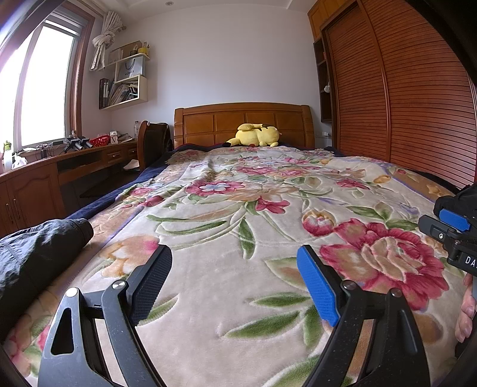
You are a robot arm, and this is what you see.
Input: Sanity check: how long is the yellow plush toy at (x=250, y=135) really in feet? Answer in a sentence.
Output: The length of the yellow plush toy at (x=250, y=135) is about 1.2 ft.
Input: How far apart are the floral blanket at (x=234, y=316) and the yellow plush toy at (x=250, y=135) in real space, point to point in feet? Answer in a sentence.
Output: The floral blanket at (x=234, y=316) and the yellow plush toy at (x=250, y=135) sit about 4.8 ft from each other.
